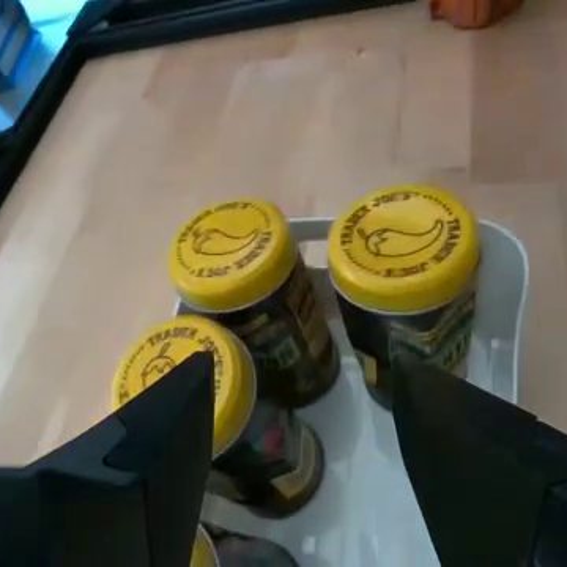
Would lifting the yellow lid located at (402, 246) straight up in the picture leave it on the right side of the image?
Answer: yes
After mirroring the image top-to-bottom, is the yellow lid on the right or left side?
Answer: right
